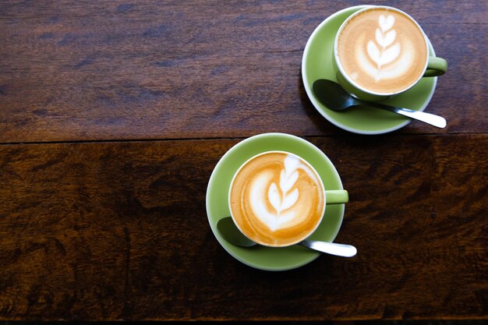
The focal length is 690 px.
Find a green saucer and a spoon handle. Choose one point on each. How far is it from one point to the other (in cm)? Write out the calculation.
Green saucer: at (222, 196), depth ≈ 70.9 cm
Spoon handle: at (415, 114), depth ≈ 70.6 cm
Difference across the image ≈ 21.5 cm
Depth difference = 70.9 - 70.6 = 0.3 cm
Total distance = √(difference across the image² + depth difference²) = √(21.5² + 0.3²) = 21.5 cm
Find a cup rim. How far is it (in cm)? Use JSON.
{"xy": [309, 166], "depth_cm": 67.2}
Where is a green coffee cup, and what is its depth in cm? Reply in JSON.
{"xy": [382, 54], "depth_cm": 70.4}
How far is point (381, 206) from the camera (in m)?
0.74
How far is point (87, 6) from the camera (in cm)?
78.1
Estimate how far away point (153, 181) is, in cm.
74.9
